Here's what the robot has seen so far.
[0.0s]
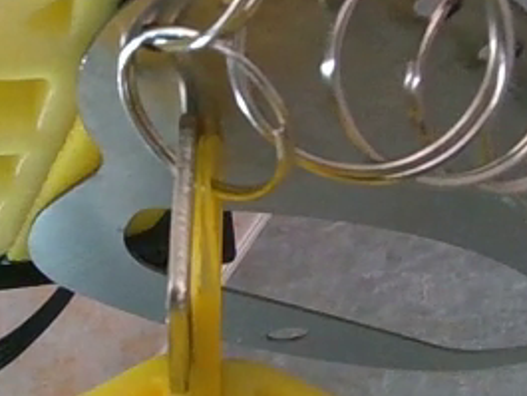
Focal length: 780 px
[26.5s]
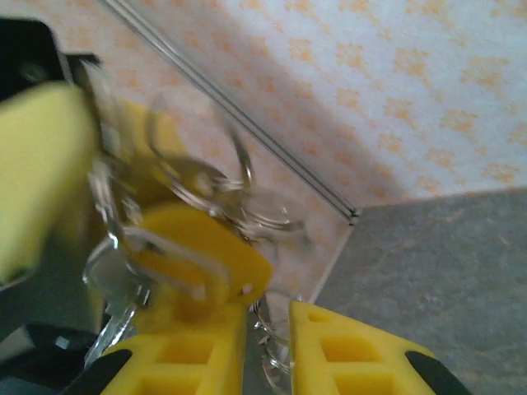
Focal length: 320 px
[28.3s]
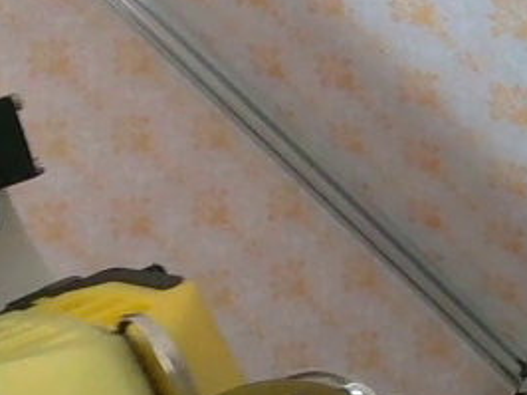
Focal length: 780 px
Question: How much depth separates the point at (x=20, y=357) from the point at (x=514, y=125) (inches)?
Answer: 22.9 inches

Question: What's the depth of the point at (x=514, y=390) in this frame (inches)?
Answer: 38.0 inches

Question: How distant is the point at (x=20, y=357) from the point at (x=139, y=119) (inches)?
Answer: 30.6 inches

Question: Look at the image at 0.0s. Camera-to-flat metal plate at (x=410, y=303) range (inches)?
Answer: 22.8 inches

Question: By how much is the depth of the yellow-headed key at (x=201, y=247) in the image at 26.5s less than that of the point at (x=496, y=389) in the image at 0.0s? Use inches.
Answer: 16.5 inches

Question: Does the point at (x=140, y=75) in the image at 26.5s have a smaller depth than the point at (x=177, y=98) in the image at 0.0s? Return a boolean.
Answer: false

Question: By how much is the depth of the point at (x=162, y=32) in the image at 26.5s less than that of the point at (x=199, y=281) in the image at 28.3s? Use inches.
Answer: 4.8 inches

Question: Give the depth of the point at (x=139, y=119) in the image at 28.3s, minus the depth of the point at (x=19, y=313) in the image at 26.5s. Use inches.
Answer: 31.9 inches

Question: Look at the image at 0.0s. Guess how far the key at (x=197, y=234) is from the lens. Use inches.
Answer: 3.1 inches

